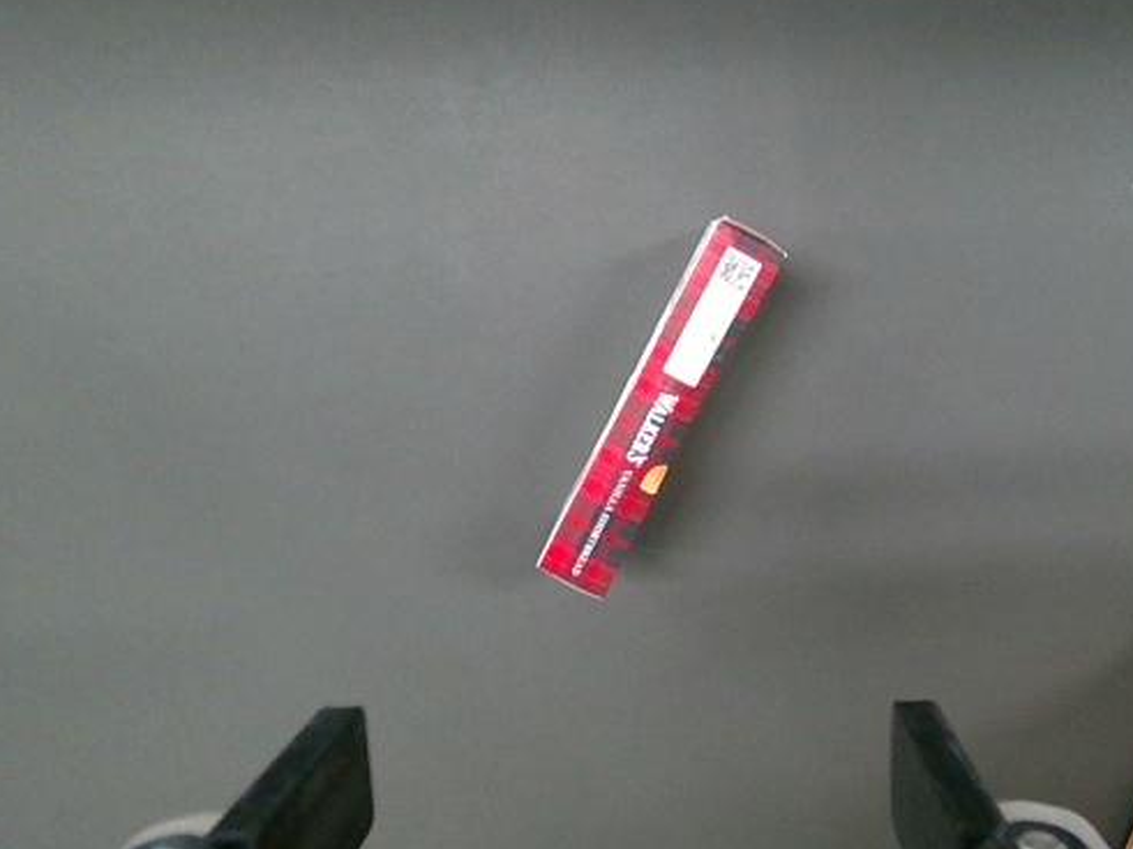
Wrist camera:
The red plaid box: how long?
21.7 centimetres
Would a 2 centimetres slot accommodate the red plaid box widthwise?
no
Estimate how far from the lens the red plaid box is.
46.1 centimetres
